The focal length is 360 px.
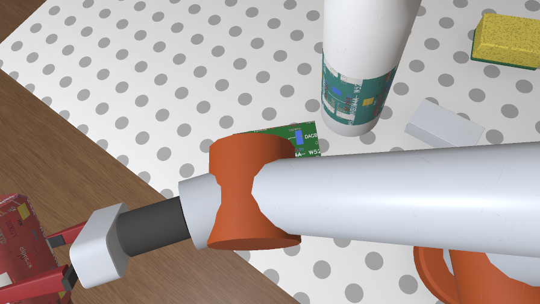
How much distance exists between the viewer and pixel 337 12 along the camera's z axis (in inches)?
12.77

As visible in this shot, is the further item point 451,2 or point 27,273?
point 451,2

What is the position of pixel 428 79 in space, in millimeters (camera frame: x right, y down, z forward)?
(241, -110, 552)

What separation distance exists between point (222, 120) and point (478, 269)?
387mm

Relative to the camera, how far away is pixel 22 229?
33.2cm

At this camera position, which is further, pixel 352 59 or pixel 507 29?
pixel 507 29

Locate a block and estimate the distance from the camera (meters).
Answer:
[442, 127], 0.488 meters

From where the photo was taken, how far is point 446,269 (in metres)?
0.423

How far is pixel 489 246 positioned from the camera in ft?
0.756

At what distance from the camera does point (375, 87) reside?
408mm

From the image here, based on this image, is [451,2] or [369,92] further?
[451,2]

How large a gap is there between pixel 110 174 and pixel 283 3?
1172 mm

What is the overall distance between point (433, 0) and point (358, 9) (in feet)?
1.233

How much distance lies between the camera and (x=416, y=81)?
55.3 cm

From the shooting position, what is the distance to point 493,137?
508 millimetres

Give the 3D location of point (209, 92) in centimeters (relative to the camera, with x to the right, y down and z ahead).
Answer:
(-9.8, -9.6, 59.0)

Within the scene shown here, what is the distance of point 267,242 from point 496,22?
46.6 cm

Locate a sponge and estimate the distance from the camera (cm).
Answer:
(507, 41), 51.5 cm

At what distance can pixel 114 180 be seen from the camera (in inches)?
59.27
